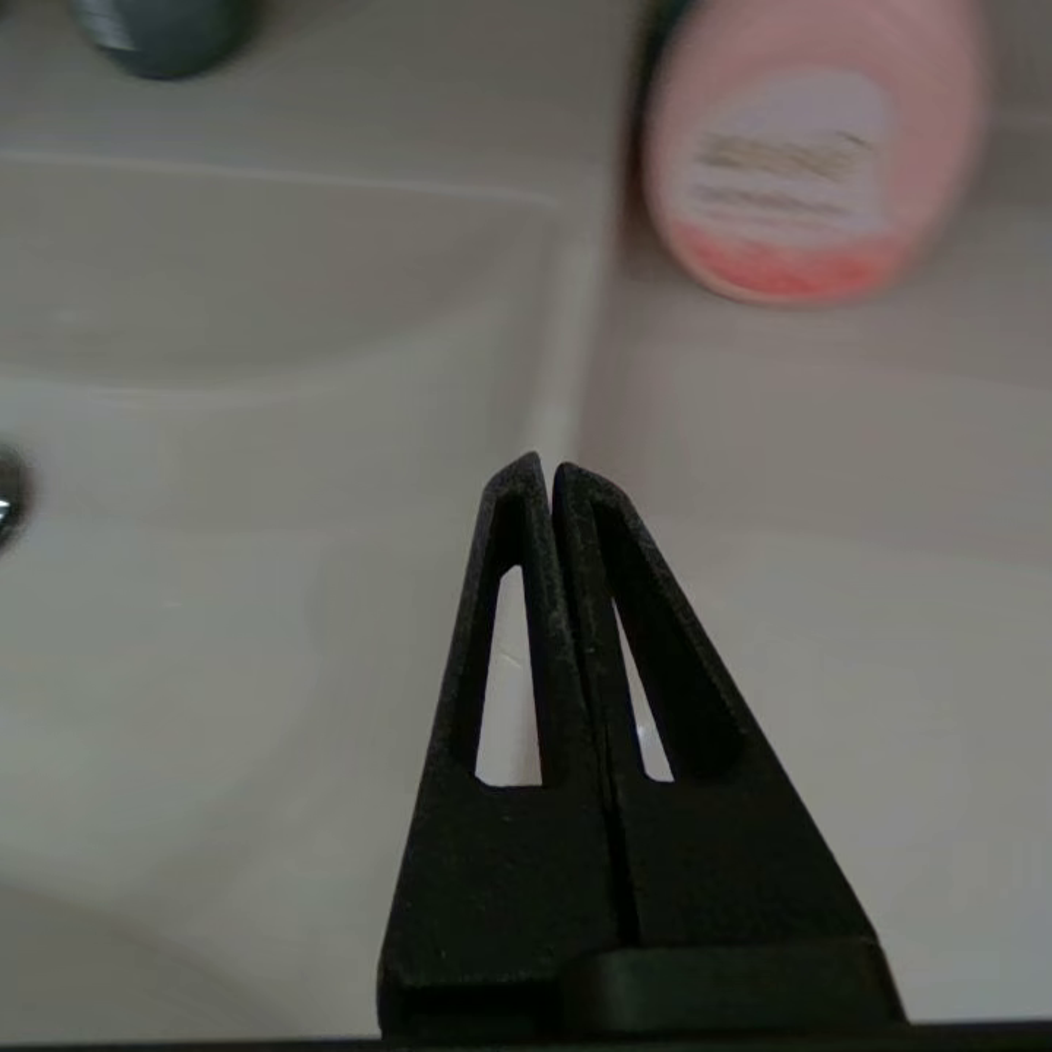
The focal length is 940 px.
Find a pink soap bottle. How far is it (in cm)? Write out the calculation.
Location: (818, 92)
Edges: (645, 152), (978, 152)
Apparent size = 978 - 645 = 333 px
Actual size ≈ 11.0 cm
Depth = focal length × actual size / apparent size = 940 × 11.0 / 333 = 31.1 cm
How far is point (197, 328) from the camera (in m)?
0.425
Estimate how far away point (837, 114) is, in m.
0.289
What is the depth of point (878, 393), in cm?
36.3
